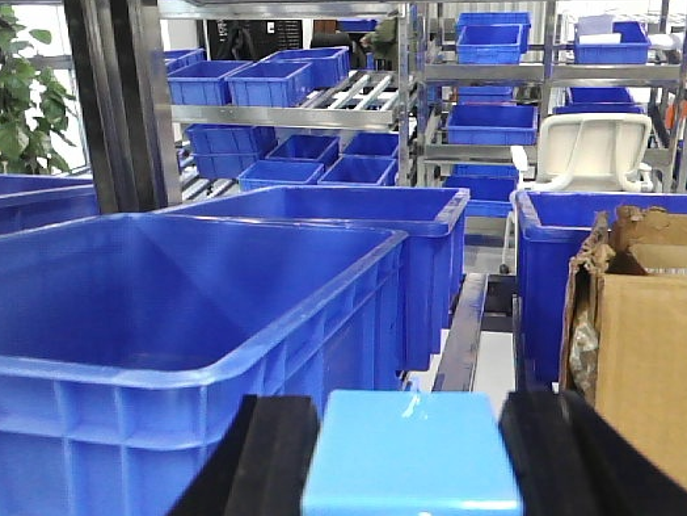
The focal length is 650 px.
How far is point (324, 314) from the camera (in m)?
0.38
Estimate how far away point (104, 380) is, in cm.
25.7
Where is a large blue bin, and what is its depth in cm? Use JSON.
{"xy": [137, 324], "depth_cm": 71.0}
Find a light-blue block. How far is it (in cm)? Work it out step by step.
Pixel: (413, 503)
Edge pixels: (303, 496), (519, 496)
Size in pixels = 519 - 303 = 216 px
Actual size: about 3.0 cm
Distance = focal length * actual size / size in pixels = 650 * 3.0 / 216 = 9.0 cm
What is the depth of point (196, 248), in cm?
69.0
